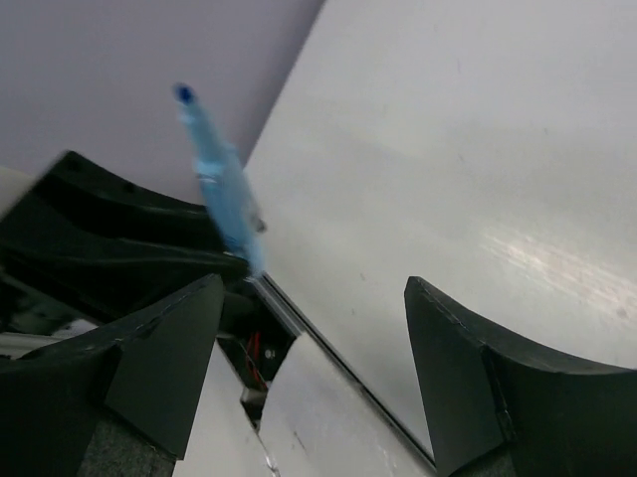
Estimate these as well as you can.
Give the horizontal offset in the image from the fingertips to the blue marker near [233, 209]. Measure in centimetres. About 3.6 centimetres to the left, I think.
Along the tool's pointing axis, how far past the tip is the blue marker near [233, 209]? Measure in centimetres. Still 3.9 centimetres.
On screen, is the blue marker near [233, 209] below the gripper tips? No.
